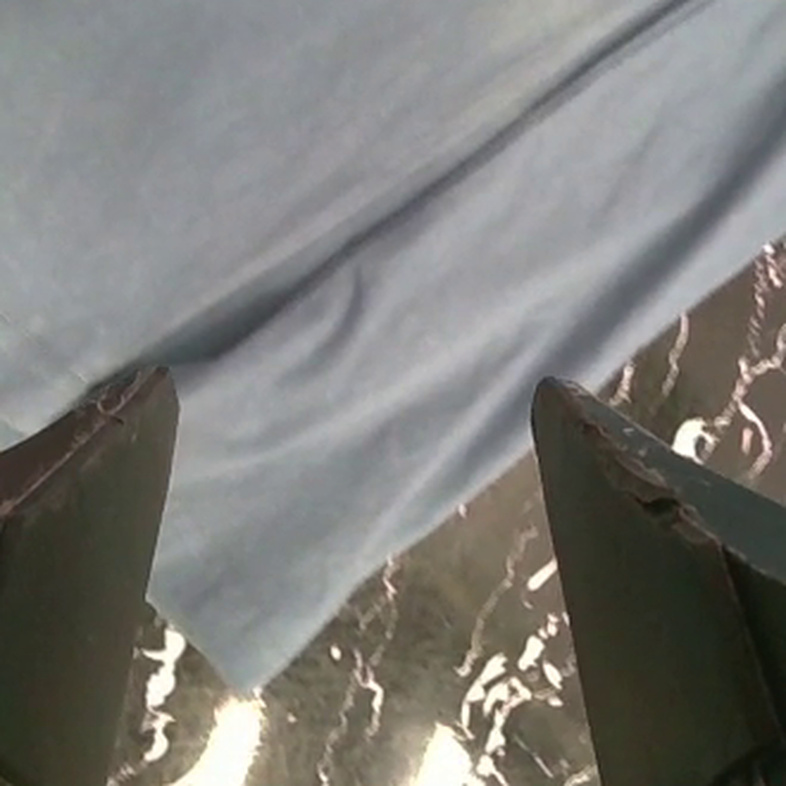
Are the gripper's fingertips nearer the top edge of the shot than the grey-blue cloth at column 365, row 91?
No.
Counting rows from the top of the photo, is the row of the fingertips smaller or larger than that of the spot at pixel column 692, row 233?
Larger.
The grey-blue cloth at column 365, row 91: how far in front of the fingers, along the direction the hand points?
About 0.140m.
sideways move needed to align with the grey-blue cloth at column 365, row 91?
Right by 0.001m.
